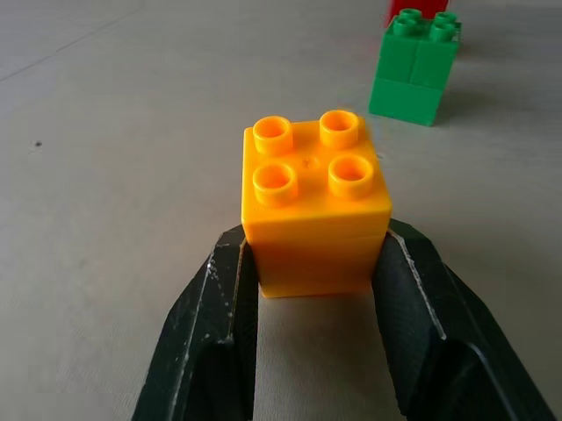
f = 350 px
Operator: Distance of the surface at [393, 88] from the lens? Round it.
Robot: 17 centimeters
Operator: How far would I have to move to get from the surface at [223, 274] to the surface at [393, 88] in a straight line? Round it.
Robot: 14 centimeters
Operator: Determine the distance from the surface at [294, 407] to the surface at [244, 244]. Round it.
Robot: 4 centimeters
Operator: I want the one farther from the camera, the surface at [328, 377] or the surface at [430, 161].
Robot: the surface at [430, 161]
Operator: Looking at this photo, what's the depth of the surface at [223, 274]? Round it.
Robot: 7 centimeters
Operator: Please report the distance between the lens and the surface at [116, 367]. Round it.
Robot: 9 centimeters
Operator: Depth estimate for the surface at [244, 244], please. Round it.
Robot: 8 centimeters
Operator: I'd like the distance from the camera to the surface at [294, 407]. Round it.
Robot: 8 centimeters
